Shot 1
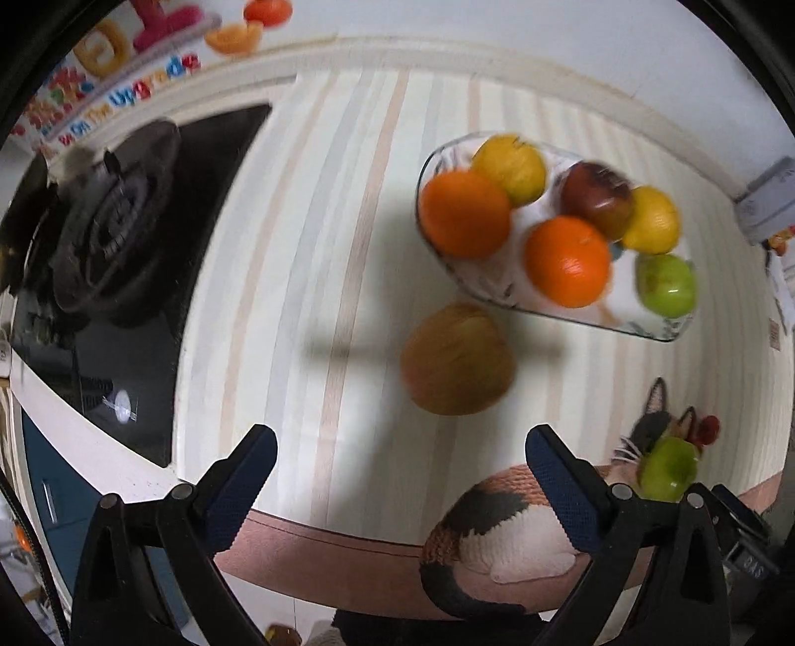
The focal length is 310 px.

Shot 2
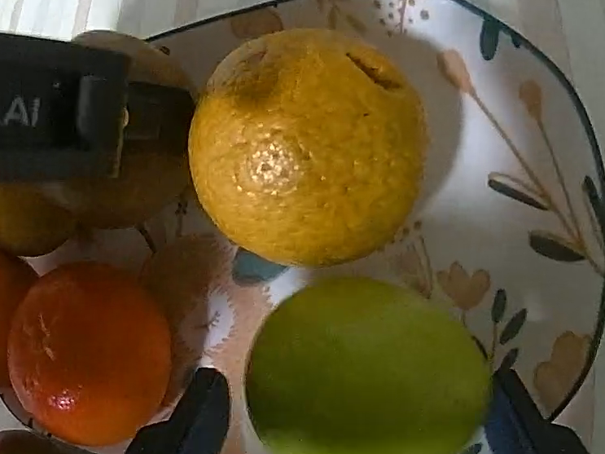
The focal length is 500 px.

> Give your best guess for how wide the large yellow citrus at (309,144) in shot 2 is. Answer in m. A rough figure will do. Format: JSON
{"result_m": 0.05}
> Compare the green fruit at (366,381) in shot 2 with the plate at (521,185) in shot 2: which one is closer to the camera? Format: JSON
{"result": "green fruit"}
